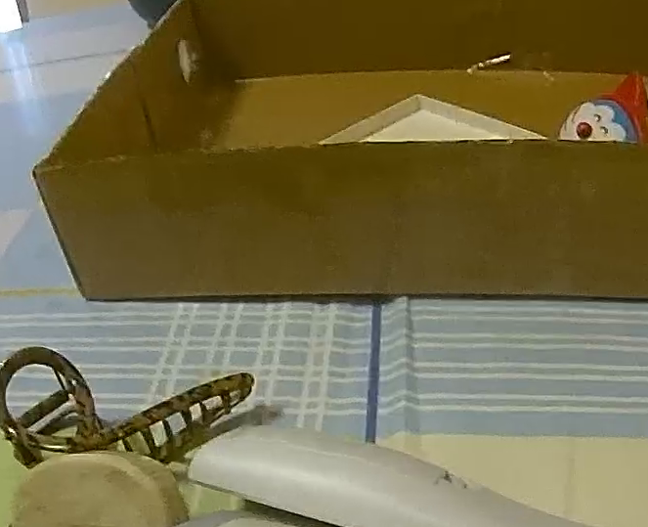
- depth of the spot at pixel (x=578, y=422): 0.216 meters
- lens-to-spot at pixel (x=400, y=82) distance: 0.421 meters
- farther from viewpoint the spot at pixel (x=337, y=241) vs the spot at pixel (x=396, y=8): the spot at pixel (x=396, y=8)
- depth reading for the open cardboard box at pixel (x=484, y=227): 0.246 meters
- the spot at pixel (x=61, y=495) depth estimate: 0.164 meters
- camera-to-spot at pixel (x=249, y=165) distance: 0.243 meters
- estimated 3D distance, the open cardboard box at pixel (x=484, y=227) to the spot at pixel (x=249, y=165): 0.081 meters
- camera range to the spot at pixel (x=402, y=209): 0.247 meters
